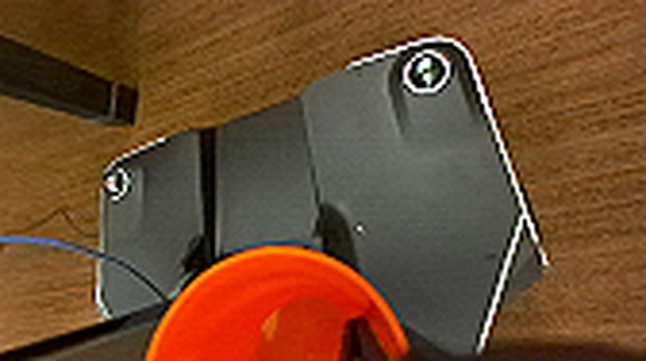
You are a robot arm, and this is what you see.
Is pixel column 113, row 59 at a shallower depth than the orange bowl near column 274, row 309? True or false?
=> false
